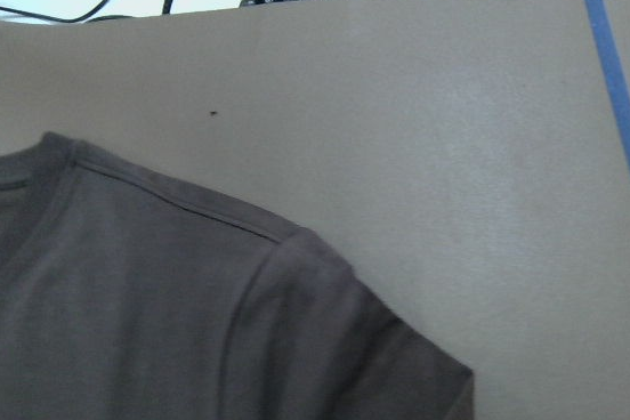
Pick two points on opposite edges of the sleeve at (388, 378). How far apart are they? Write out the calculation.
Real size ≈ 9.1 cm
Edge pixels: (258, 381), (471, 377)
Size in the image = sqrt((471 - 258)^2 + (381 - 377)^2) = 213 px
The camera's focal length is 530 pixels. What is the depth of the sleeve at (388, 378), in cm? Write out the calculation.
Depth = focal length * real size / size in the image = 530 * 9.1 / 213 = 22.6 cm
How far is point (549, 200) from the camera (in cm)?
25.4
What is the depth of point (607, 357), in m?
0.22
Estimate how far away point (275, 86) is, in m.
0.30
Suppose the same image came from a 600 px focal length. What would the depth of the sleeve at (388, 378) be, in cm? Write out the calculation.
Depth = focal length * real size / size in the image = 600 * 9.1 / 213 = 25.6 cm
